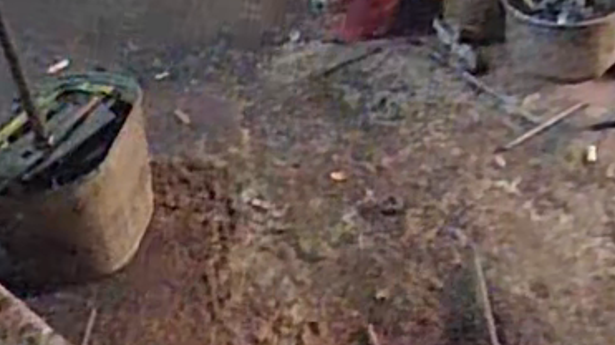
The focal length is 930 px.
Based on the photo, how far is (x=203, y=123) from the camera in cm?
172.2

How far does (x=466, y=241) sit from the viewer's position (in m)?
1.441

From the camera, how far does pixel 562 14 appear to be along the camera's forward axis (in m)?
1.764

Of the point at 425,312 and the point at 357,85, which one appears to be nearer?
the point at 425,312

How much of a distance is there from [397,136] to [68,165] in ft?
1.979

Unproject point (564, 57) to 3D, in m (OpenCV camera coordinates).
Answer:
(0.476, -0.213, 1.762)

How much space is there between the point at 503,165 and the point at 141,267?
62.7 centimetres

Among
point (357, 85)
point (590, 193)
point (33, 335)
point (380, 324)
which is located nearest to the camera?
point (33, 335)

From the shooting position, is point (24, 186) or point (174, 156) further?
point (174, 156)

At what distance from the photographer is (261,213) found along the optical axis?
59.86 inches

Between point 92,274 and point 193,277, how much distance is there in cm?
15.4

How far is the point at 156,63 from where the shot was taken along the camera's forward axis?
74.69 inches

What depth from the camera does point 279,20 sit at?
1.973m

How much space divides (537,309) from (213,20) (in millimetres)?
1013

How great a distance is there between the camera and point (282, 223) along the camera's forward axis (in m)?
1.506

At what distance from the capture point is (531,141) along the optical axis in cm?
163.3

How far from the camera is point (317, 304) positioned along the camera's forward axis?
136.7 cm

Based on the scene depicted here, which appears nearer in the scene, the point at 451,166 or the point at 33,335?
the point at 33,335

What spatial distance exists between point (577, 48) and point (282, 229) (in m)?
0.676

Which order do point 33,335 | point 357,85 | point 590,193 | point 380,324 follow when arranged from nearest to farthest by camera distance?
point 33,335
point 380,324
point 590,193
point 357,85

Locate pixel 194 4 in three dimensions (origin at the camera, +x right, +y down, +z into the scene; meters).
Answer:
(-0.249, -0.370, 2.049)

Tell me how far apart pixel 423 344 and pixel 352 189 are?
353 mm

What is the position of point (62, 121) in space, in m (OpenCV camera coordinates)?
(-0.368, -0.076, 1.376)
